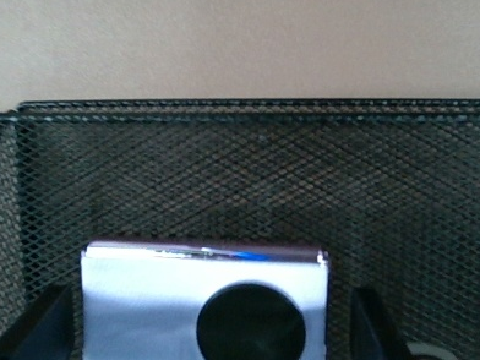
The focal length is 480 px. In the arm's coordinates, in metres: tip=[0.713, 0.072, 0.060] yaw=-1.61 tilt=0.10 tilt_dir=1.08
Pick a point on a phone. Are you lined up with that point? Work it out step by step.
Phone: pixel (148, 322)
Spot straight below the gripper: (216, 299)
Error right in the image ≈ -0.016 m
Error up in the image ≈ 0.002 m
Image right, in the arm's axes = (cos(yaw), sin(yaw)) = (cos(-1.61), sin(-1.61)) = (-0.039, -0.999)
Image up, in the arm's axes = (-sin(yaw), cos(yaw)) = (0.999, -0.039)
Move = error right * image right + error up * image up = -0.016 * (-0.039, -0.999) + 0.002 * (0.999, -0.039) = (0.003, 0.016) m
Goal = tip + move = (0.713, 0.072) + (0.003, 0.016) = (0.716, 0.088) m
Length of the move = sqrt(0.003^2 + 0.016^2) = 0.016 m
Lined up (within 0.02 m)? 0.016 < 0.02, so yes
